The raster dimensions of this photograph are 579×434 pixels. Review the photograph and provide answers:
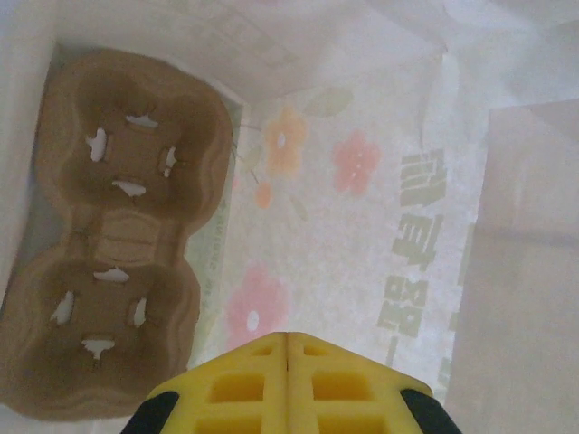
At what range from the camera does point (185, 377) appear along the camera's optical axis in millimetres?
68

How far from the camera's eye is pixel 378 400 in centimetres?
6.0

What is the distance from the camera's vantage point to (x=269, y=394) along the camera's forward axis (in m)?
0.062

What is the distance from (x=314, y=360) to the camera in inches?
2.91

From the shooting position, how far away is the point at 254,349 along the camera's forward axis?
0.080 meters

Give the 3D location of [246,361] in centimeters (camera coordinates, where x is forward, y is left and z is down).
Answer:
(7.4, 0.8, 3.0)

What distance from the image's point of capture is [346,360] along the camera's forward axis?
74 millimetres

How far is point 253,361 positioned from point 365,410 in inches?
1.00

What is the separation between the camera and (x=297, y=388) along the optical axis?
6.4cm

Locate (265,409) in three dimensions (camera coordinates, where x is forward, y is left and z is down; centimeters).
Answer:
(5.8, 0.3, 3.1)

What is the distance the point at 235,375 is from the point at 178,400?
13 mm

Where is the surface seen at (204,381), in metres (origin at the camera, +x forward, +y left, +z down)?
(0.067, 0.015, 0.031)

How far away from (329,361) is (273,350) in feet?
0.044

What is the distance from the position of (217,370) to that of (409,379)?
1.47 inches

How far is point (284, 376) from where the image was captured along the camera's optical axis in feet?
0.223

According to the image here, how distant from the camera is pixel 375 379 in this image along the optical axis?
0.067 metres
